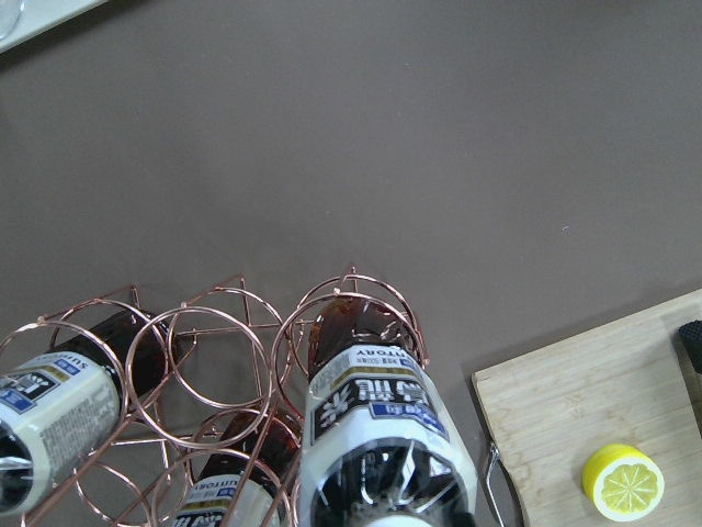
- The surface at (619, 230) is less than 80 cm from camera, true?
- yep
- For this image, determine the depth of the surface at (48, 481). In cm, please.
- roughly 24.4 cm
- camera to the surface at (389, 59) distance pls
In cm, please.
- roughly 38.4 cm
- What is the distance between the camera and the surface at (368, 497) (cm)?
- roughly 14.5 cm
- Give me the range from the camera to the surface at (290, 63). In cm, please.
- roughly 38.2 cm
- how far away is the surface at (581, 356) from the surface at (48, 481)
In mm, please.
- roughly 371 mm
